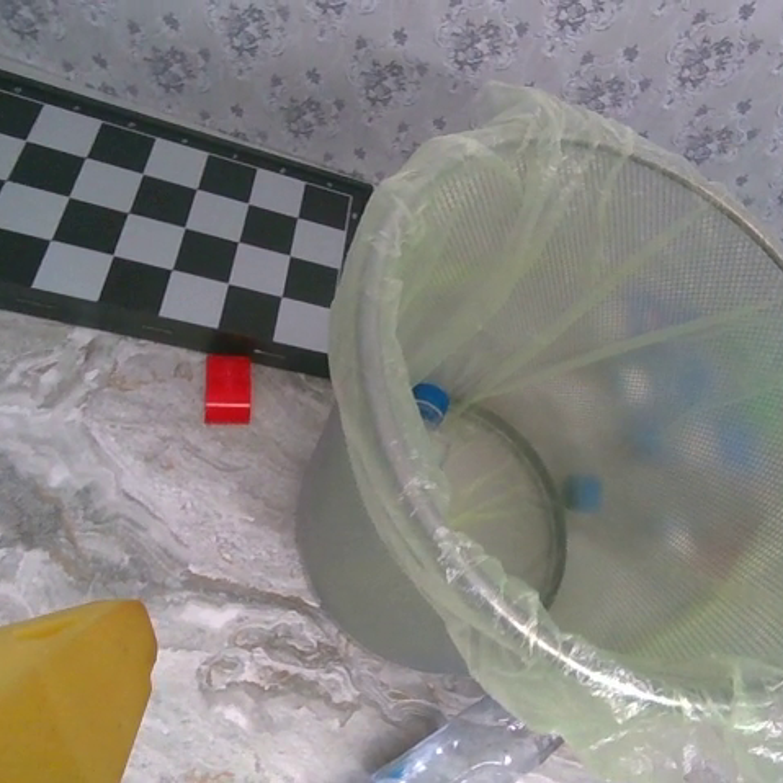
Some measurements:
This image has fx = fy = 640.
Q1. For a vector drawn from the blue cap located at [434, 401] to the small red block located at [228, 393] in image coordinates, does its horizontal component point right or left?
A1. left

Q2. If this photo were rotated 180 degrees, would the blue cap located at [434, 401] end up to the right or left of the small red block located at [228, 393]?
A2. left

